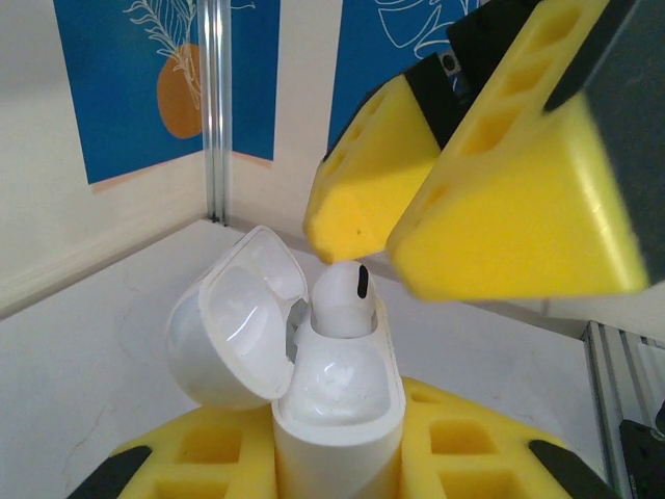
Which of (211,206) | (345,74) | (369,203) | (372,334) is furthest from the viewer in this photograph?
(211,206)

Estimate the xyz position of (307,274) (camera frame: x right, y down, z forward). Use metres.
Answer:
(-0.044, 0.046, 0.683)

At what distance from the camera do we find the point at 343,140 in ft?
0.464

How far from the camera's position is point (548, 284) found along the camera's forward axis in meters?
0.068

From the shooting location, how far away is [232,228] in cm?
80.4

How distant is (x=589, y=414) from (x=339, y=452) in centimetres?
54.2

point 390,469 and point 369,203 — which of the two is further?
point 369,203

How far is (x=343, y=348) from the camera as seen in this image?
0.080 m

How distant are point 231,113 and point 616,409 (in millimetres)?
769

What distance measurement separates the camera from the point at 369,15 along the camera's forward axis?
617 millimetres

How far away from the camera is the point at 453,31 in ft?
0.422

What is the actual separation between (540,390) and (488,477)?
0.519 metres

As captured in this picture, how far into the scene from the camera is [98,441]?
386 mm

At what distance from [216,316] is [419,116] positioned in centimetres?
9.7

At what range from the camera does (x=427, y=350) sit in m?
0.548

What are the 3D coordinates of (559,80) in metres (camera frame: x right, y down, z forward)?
(0.035, -0.026, 0.063)
